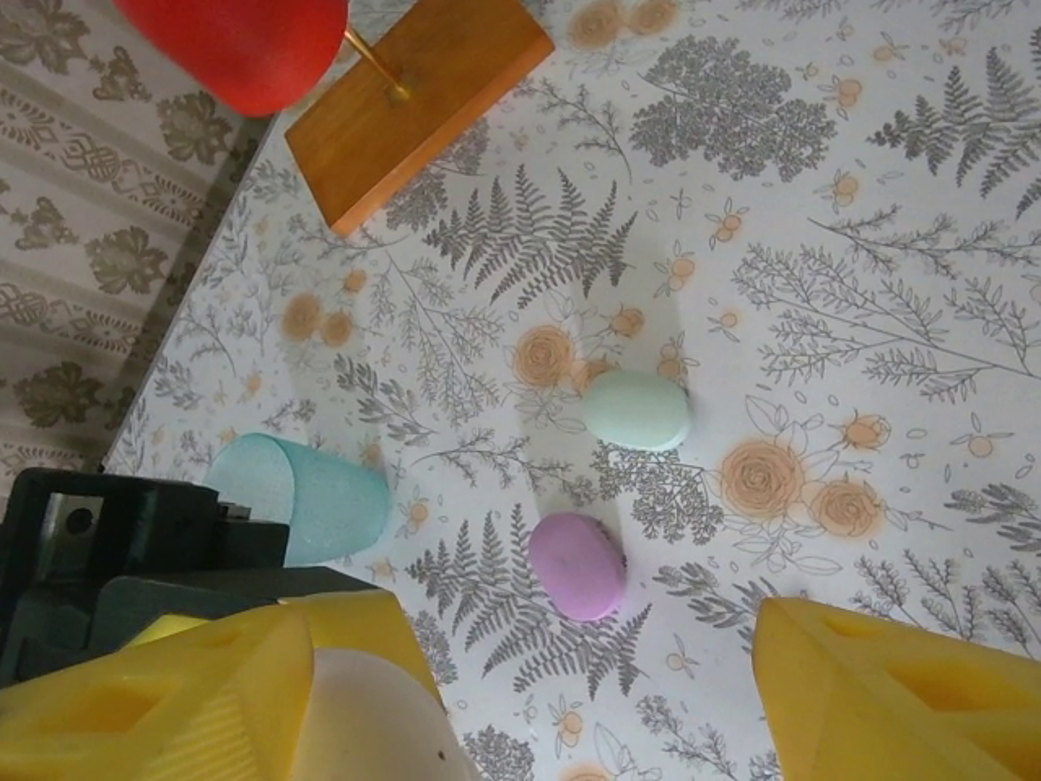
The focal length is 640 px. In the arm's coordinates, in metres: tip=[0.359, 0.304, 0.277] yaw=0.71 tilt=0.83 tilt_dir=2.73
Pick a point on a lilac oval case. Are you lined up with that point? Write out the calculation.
Lilac oval case: pixel (579, 568)
Spot straight below the gripper: (753, 591)
Offset right in the picture ≈ -0.083 m
Offset up in the picture ≈ 0.014 m
Picture right, in the arm's axes = (cos(yaw), sin(yaw)) = (cos(0.71), sin(0.71)) = (0.758, 0.652)
Picture up, in the arm's axes = (-sin(yaw), cos(yaw)) = (-0.652, 0.758)
Move = offset right × picture right + offset up × picture up = -0.083 × (0.758, 0.652) + 0.014 × (-0.652, 0.758) = (-0.072, -0.044) m
Goal = tip + move = (0.359, 0.304) + (-0.072, -0.044) = (0.287, 0.260) m
Distance to move = √((-0.072)² + (-0.044)²) = 0.084 m
Lined up (within 0.02 m)? 0.084 ≥ 0.02, so no
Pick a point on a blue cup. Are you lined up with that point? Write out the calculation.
Blue cup: pixel (334, 503)
Spot straight below the gripper: (753, 591)
Offset right in the picture ≈ -0.214 m
Offset up in the picture ≈ 0.051 m
Picture right, in the arm's axes = (cos(yaw), sin(yaw)) = (cos(0.71), sin(0.71)) = (0.758, 0.652)
Picture up, in the arm's axes = (-sin(yaw), cos(yaw)) = (-0.652, 0.758)
Move = offset right × picture right + offset up × picture up = -0.214 × (0.758, 0.652) + 0.051 × (-0.652, 0.758) = (-0.195, -0.101) m
Goal = tip + move = (0.359, 0.304) + (-0.195, -0.101) = (0.164, 0.203) m
Distance to move = √((-0.195)² + (-0.101)²) = 0.220 m
Lined up (within 0.02 m)? 0.220 ≥ 0.02, so no
